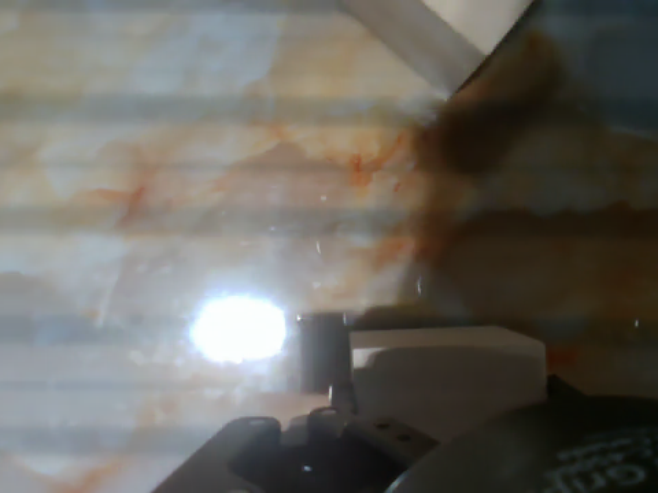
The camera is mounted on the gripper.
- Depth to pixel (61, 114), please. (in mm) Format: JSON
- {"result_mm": 254}
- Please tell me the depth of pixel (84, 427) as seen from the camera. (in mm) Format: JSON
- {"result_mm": 254}
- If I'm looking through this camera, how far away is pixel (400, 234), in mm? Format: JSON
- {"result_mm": 255}
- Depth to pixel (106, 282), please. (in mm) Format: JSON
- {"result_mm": 254}
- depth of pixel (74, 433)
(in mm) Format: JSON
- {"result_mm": 254}
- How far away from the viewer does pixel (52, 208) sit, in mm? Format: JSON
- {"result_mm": 254}
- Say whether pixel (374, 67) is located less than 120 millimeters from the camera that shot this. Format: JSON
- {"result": false}
